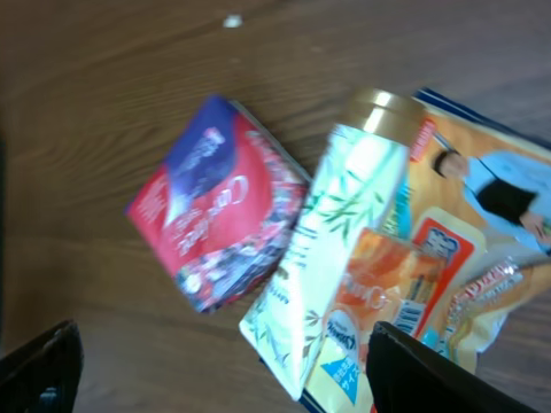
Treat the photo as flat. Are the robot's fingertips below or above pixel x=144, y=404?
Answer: above
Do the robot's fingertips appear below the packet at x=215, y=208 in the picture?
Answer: yes
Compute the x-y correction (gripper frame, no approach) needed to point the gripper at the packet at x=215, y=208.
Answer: left: 0.7 centimeters; down: 4.3 centimeters
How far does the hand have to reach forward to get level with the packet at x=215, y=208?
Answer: 17.2 centimeters
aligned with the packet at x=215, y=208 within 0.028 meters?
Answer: no
